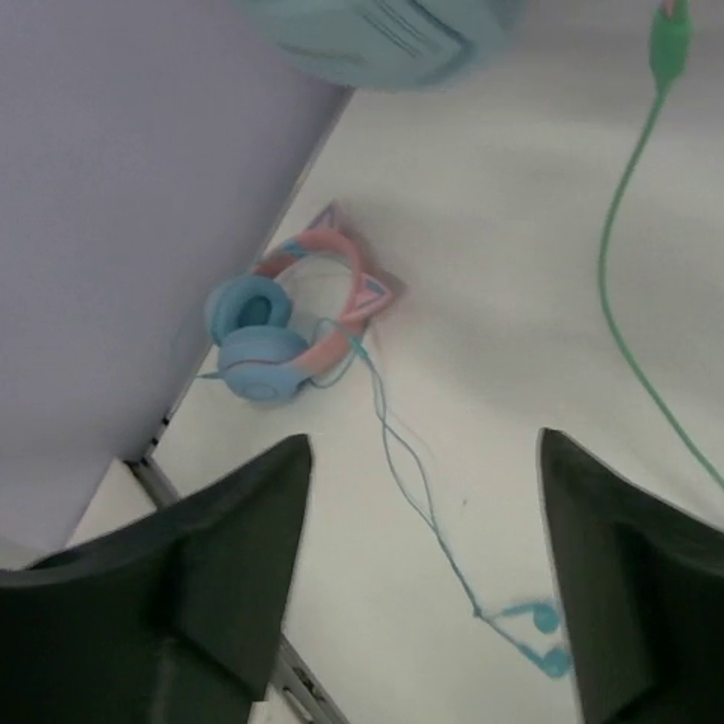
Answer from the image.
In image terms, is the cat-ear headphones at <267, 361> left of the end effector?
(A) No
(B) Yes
(B)
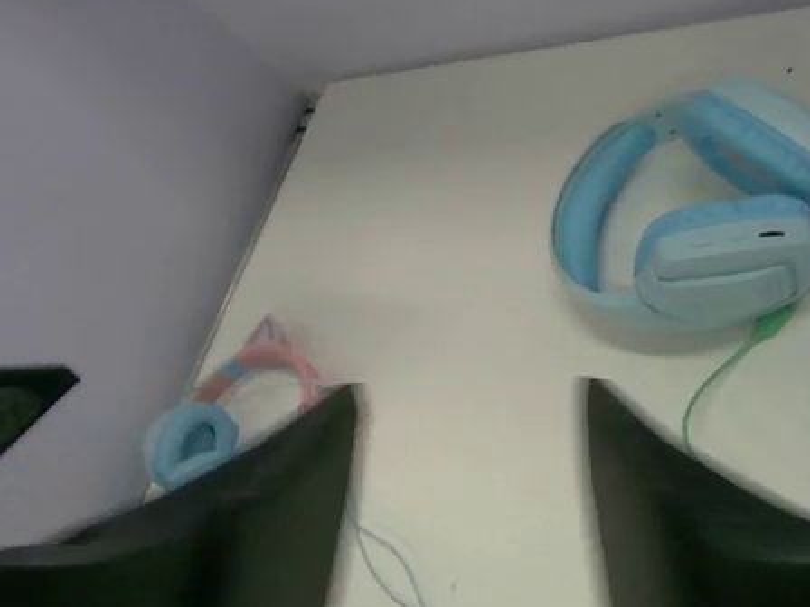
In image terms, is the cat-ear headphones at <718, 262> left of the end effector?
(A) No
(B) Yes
(A)
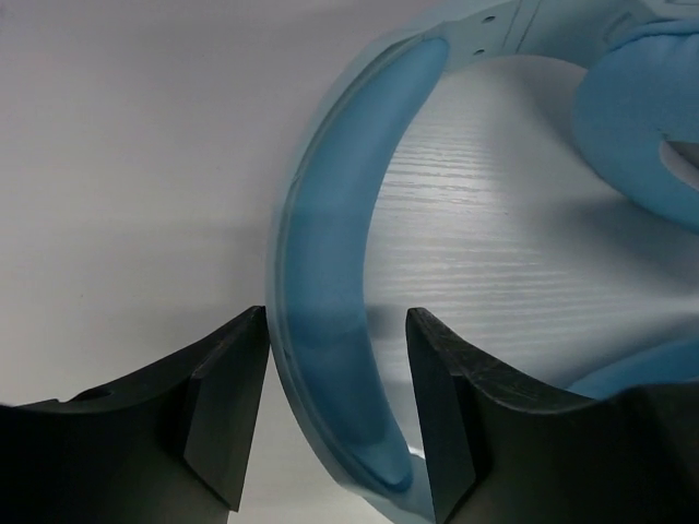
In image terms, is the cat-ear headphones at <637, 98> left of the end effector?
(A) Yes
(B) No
(B)
